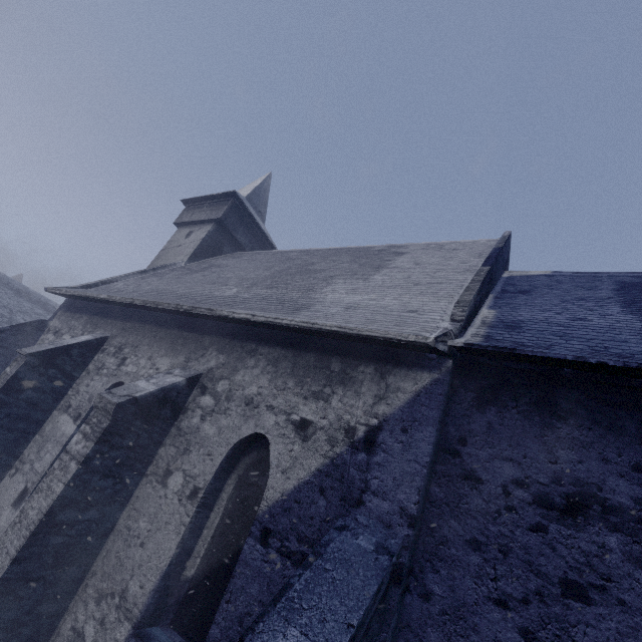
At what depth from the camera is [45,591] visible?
14.5 feet

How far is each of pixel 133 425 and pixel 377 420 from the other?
155 inches

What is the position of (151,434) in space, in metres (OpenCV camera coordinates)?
(-2.88, 1.94, 5.47)

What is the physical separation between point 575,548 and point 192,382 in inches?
226

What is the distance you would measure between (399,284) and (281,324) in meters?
2.93

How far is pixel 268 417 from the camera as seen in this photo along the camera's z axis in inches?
195

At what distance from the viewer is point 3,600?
4.05 metres

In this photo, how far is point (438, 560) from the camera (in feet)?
11.2

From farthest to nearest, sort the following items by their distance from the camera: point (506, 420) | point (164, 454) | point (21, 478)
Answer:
point (21, 478) → point (164, 454) → point (506, 420)

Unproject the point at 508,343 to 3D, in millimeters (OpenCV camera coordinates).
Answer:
(2452, 296, 4207)

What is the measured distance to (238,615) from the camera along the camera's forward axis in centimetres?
364

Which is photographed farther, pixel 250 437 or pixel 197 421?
pixel 197 421

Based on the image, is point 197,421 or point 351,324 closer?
point 351,324

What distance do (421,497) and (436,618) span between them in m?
1.07

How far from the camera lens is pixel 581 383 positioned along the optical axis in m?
3.72

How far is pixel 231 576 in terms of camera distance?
4246 millimetres

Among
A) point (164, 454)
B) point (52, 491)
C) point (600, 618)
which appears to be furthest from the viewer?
point (164, 454)

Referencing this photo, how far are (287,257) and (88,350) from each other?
720cm

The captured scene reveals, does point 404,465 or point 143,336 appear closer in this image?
point 404,465

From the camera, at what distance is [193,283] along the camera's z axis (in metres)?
10.2

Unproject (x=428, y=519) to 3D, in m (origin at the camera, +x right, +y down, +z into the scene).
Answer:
(1.23, 2.26, 3.66)

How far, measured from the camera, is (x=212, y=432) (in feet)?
17.3

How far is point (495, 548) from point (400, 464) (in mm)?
1162
